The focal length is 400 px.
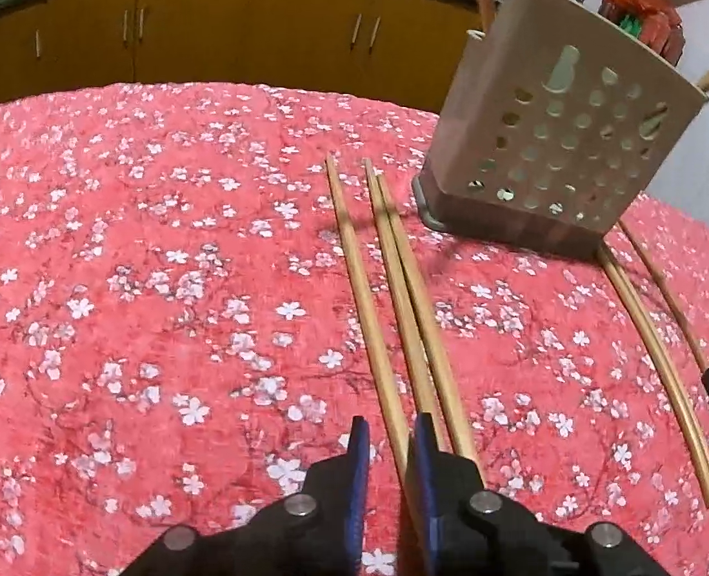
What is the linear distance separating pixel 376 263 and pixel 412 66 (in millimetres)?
1266

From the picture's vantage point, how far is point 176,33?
3.260ft

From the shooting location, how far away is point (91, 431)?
0.106 meters

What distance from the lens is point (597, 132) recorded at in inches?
6.59

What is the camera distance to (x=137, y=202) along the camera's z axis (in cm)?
18.7

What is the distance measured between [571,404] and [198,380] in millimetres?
155

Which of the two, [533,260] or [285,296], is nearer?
[285,296]

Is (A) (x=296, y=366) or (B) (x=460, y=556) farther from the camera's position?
(A) (x=296, y=366)

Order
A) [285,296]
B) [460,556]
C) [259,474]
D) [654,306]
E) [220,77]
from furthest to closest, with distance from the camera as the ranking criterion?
[220,77], [654,306], [285,296], [259,474], [460,556]

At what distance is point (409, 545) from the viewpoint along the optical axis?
0.340 ft

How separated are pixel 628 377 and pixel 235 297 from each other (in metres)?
0.199

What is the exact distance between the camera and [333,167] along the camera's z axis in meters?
0.240

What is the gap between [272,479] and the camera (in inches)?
4.40

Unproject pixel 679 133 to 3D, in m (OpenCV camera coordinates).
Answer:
(0.182, -0.098, 0.159)

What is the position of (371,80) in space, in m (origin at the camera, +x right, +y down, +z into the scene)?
(0.042, -0.714, 1.227)

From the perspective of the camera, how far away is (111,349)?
0.129 meters

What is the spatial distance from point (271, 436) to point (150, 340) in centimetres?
6.0

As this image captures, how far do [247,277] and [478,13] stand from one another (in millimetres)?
1342

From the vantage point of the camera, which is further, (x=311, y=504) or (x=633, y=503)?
(x=633, y=503)

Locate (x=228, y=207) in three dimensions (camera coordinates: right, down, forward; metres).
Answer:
(-0.065, -0.043, 0.197)

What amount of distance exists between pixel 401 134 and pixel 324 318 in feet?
0.649

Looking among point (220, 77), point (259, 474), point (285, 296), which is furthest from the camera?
point (220, 77)

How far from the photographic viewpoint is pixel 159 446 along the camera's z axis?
11.0cm
